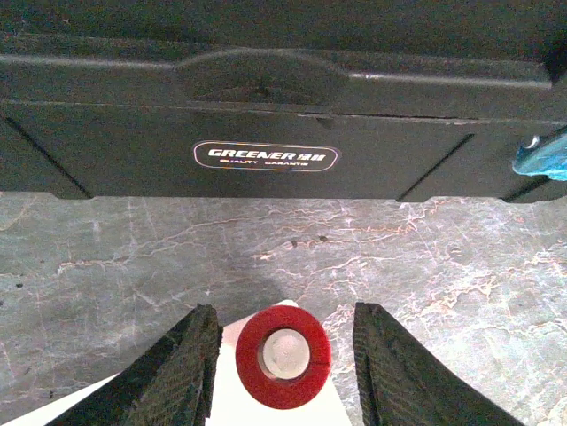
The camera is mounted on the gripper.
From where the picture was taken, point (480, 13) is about 8.7 cm away.
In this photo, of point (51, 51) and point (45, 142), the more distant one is point (45, 142).
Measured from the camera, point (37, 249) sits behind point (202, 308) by 8.0 cm.
